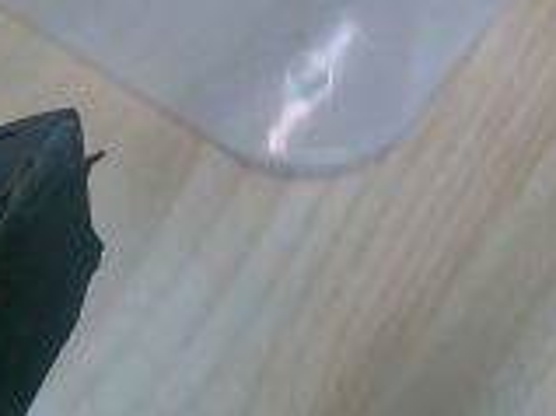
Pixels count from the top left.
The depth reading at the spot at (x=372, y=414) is 15.2 cm.
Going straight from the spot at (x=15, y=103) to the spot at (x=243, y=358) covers 9.0 cm.
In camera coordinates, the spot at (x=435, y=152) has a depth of 17.8 cm.
